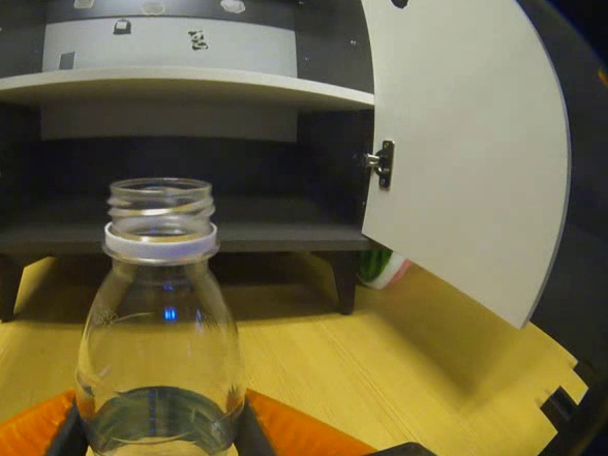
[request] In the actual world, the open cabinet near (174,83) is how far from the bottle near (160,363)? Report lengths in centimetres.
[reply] 31.9cm
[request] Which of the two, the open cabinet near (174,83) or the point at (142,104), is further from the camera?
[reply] the point at (142,104)
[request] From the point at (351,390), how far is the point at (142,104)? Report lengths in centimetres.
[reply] 52.6cm
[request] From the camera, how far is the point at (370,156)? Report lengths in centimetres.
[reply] 38.0cm
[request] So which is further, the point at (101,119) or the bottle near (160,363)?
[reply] the point at (101,119)
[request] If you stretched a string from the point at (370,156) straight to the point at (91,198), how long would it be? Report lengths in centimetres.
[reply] 40.0cm
